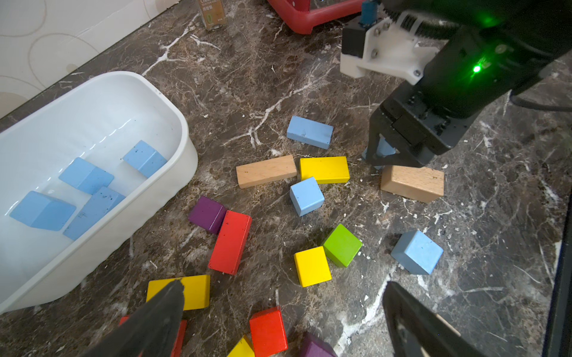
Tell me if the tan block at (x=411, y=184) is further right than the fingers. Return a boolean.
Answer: true
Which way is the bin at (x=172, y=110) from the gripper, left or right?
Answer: left
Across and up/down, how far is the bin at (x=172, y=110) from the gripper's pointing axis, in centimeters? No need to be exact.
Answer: 12 centimeters to the left / 5 centimeters up
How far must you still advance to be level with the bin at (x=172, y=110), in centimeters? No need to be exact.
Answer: 17 centimeters
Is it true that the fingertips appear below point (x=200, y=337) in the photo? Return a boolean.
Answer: false
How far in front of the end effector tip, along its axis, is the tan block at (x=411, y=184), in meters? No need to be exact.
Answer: 0.14 meters
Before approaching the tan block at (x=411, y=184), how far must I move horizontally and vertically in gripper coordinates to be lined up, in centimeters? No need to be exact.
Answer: 15 centimeters to the right / 2 centimeters down
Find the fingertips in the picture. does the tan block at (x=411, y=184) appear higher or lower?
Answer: higher
